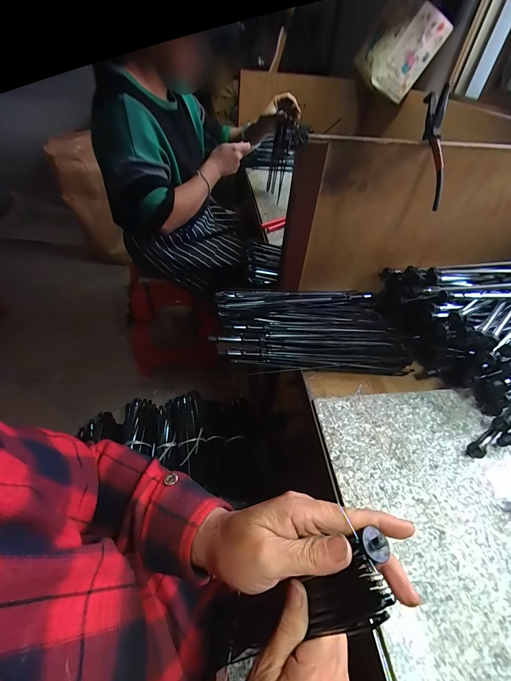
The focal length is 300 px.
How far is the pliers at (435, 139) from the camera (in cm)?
43.0
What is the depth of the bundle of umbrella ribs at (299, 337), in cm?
51.4
